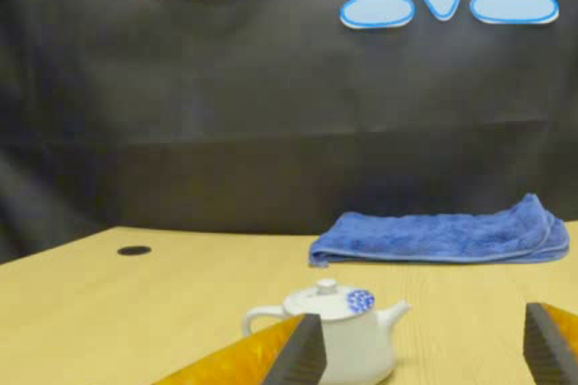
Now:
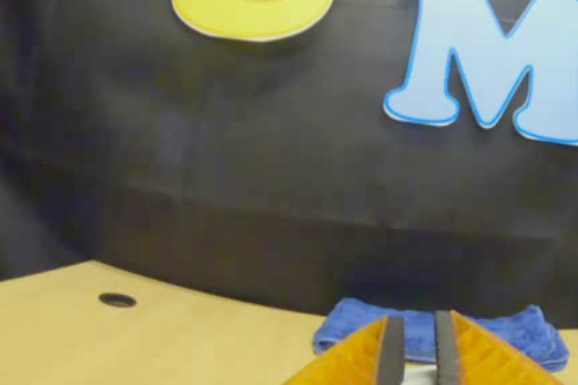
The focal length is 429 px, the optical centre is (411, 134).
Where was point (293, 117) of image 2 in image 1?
[261, 49]
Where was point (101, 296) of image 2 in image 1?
[119, 250]
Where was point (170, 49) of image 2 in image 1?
[143, 16]
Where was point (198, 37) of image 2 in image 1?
out of view
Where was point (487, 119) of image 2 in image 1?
[443, 11]
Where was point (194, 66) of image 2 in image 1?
[167, 26]
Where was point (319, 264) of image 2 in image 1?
[316, 184]
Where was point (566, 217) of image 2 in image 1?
[550, 97]
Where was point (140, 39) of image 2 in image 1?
[115, 15]
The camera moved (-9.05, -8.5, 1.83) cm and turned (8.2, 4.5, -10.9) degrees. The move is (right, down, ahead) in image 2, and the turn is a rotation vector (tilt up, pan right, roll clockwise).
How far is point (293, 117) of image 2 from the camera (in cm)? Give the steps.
Match in image 1: (261, 49)
Lens distortion: too large to triangulate
Estimated depth ≈ 65.0 cm
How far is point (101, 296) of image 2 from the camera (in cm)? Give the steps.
Match in image 1: (119, 250)
Lens distortion: too large to triangulate
Estimated depth ≈ 47.5 cm
